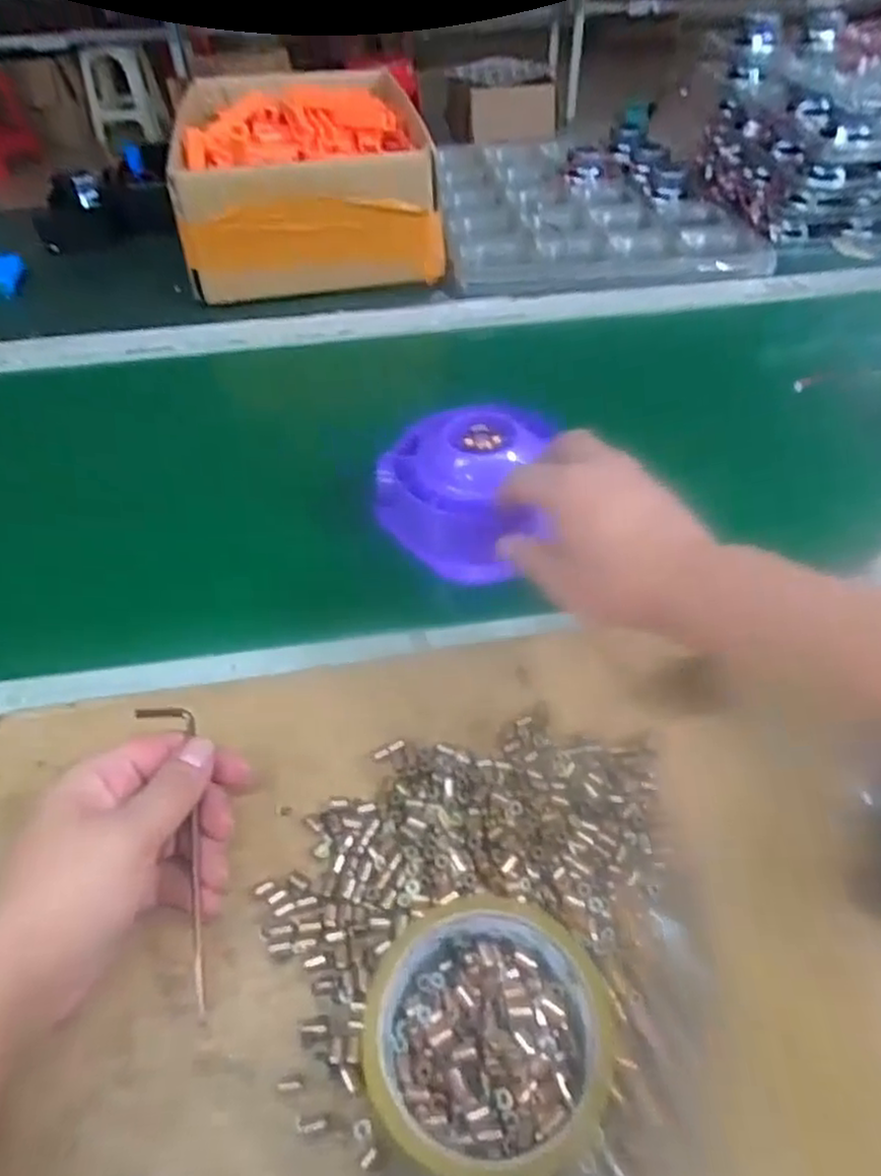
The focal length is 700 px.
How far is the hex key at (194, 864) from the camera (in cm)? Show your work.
Edge pixels: (140, 708), (204, 1022)
Actual size ≈ 14.5 cm
Size in the image = √((204 - 140)² + (1022 - 708)²) = 320 px
Distance from the camera = focal length · actual size / size in the image = 700 · 14.5 / 320 = 31.7 cm
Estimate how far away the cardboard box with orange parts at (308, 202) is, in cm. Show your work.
Edge pixels: (166, 185), (434, 185)
Actual size ≈ 32.4 cm
Size in the image = 434 - 166 = 268 px
Distance from the camera = focal length · actual size / size in the image = 700 · 32.4 / 268 = 84.6 cm
